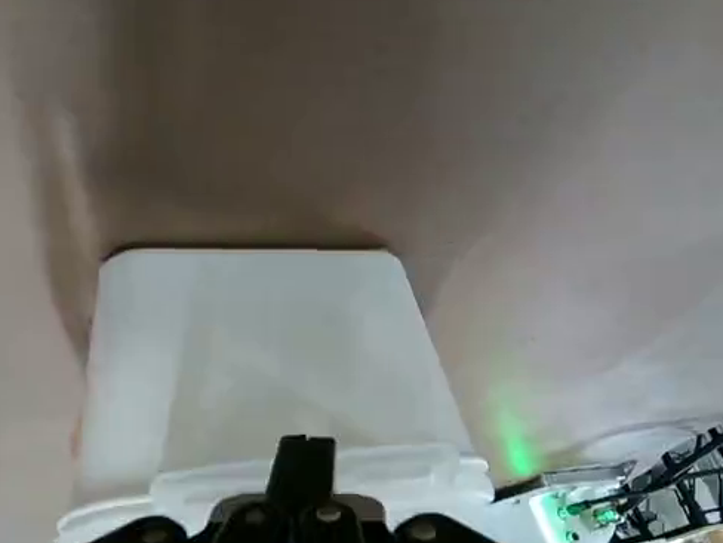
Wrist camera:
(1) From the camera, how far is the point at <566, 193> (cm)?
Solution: It's about 26.0 cm away.
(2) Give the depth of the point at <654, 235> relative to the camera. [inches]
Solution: It's roughly 12.0 in from the lens.
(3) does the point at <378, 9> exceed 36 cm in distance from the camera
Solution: no
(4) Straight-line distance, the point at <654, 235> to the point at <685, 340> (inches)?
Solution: Roughly 7.3 in.
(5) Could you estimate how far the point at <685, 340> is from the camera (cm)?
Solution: The point at <685, 340> sits about 44.8 cm away.
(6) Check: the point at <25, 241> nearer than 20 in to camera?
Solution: yes
